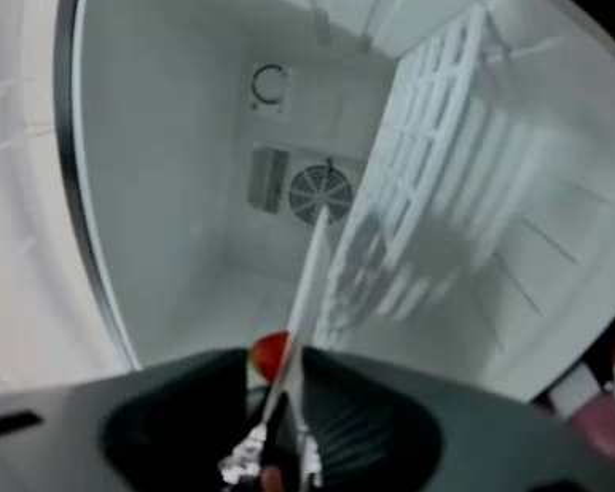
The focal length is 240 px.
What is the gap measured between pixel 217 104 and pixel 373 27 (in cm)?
16.4

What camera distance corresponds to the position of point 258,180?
0.981 feet

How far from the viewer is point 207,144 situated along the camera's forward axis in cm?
22.5

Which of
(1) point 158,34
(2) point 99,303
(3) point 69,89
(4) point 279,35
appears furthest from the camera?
(4) point 279,35

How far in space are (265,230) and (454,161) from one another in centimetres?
26.4

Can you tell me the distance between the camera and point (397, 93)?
0.634 ft

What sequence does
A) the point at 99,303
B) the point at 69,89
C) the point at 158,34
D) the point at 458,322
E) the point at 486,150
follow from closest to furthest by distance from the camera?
the point at 69,89
the point at 158,34
the point at 99,303
the point at 486,150
the point at 458,322

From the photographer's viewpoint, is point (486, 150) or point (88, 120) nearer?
point (88, 120)

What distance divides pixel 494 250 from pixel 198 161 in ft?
1.25

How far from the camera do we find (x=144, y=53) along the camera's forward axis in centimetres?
10.4

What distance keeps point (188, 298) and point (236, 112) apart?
0.807 ft

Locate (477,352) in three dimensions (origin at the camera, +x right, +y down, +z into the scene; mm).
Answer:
(213, 132, 260)

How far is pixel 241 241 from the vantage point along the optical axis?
34.9 cm

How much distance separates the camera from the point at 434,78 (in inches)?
4.63

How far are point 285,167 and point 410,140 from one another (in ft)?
0.56

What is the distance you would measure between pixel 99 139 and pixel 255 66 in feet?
0.66

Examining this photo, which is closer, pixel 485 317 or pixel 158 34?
pixel 158 34

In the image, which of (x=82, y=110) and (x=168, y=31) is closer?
(x=82, y=110)

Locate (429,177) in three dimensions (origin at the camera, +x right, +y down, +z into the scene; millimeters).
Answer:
(59, -32, 109)

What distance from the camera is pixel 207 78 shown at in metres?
0.18

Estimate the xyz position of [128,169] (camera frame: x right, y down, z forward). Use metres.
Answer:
(-0.121, -0.053, 0.131)

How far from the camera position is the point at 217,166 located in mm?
264

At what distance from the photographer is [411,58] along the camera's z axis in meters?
0.16
